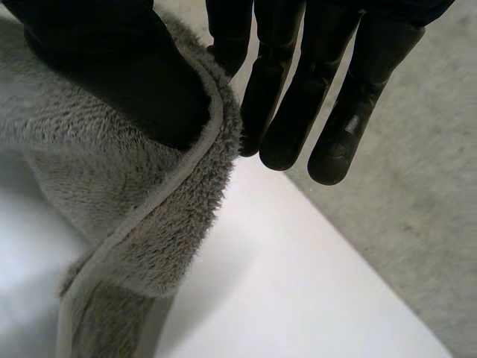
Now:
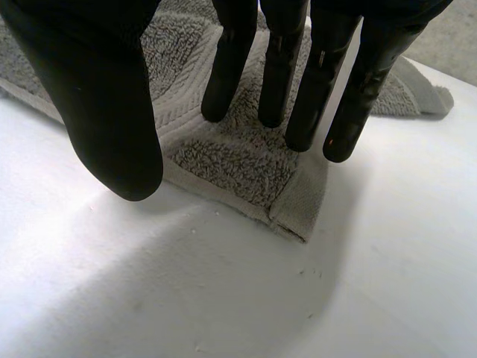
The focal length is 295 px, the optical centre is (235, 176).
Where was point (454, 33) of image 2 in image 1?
[341, 195]
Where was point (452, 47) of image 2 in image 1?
[338, 204]
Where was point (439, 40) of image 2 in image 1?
[331, 196]
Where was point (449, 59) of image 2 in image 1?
[334, 212]
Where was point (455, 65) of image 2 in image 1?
[337, 218]
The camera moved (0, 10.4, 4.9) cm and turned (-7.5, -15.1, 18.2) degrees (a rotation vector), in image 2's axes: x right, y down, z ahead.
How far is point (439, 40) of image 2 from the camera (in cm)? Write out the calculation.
Same point in image 1: (331, 196)
Lens distortion: small
With the camera's turn undone = (331, 196) rotated by (7.5, 15.1, -18.2) degrees = (422, 109)
Parallax in y = 109 − 40 = 69 px
Pixels from centre = 109 − 176 = -67 px
Depth = (focal length × move down − pixels from centre × move ahead) ÷ parallax = (295 × 10.4 − (-67) × 4.9) ÷ 69 = (3068 − (-328.3)) ÷ 69 = 3396.3 ÷ 69 = 49.2 cm
